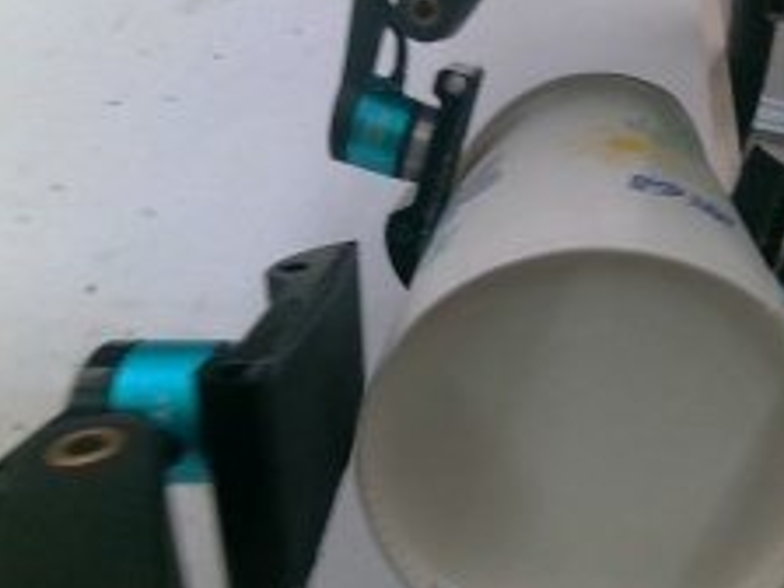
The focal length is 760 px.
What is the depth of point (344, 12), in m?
0.32
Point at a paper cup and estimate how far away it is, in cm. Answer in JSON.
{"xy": [603, 435], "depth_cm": 8.0}
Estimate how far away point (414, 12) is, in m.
0.12
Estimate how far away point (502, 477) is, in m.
0.08
